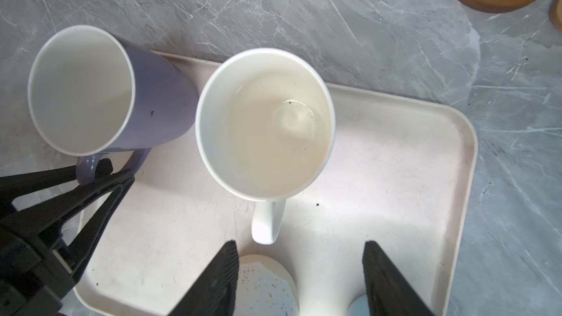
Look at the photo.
Relative to my fingers, the tray at (388,192) is on my right.
